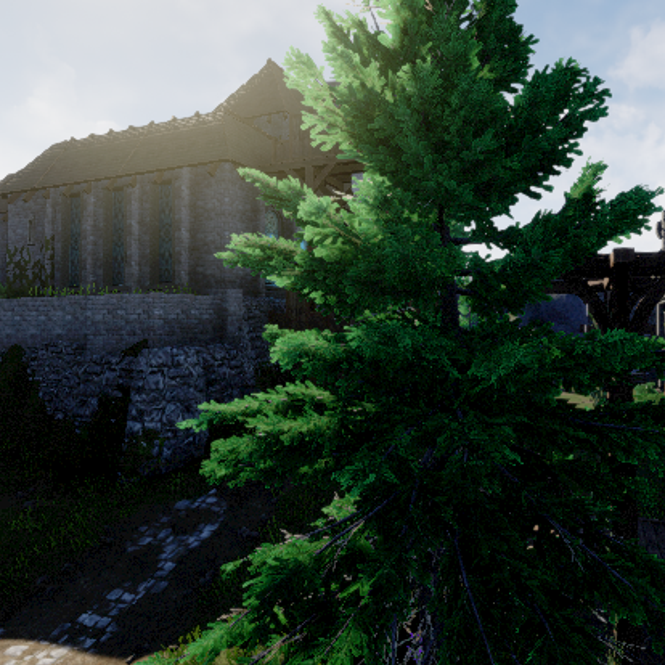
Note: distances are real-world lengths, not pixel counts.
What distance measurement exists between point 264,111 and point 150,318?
19.3 metres

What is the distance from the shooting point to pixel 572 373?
3980 millimetres

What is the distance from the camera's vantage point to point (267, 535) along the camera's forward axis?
12.6 meters

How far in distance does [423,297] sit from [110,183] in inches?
983

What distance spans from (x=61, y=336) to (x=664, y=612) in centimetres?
2170

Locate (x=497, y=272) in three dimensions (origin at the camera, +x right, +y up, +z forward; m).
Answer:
(1.56, 0.59, 4.68)

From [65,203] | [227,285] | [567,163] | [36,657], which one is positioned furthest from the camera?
[65,203]

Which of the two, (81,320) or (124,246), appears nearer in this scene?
(81,320)

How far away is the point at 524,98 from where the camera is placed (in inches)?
151

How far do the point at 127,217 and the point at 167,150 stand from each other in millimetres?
3784

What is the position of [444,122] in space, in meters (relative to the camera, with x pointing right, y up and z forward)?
(0.89, 1.67, 3.89)

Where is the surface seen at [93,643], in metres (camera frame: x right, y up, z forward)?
(-4.58, -6.00, 11.07)

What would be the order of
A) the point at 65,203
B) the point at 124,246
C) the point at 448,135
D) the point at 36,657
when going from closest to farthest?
the point at 448,135 → the point at 36,657 → the point at 124,246 → the point at 65,203

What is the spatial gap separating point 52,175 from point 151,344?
1530cm

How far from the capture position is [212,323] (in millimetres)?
21150

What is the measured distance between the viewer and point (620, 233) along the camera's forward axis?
427 cm

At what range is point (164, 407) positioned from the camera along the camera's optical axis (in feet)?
58.4

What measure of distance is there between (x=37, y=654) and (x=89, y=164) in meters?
23.0

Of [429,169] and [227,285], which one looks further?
[227,285]

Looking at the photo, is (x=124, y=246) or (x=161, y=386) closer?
(x=161, y=386)

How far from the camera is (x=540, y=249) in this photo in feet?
13.5

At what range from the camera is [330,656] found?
326 cm

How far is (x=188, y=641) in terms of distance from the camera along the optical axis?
10205mm
